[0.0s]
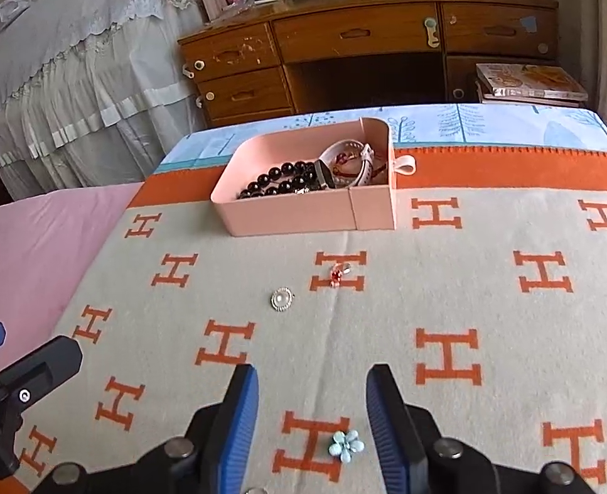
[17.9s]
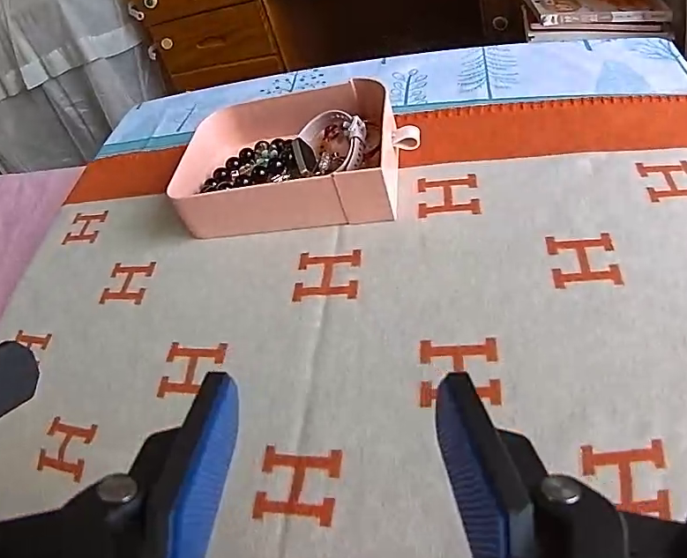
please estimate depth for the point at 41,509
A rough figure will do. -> 299 mm
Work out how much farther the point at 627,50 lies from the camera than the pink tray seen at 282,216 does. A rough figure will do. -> 71 mm
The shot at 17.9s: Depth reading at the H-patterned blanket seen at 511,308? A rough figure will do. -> 319 mm
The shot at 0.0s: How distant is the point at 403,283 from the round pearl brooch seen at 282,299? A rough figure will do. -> 100 mm
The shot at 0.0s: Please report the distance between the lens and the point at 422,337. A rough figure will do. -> 261 mm
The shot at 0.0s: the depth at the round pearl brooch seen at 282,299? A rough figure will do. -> 317 mm
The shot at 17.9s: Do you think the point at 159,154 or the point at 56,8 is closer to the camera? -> the point at 159,154
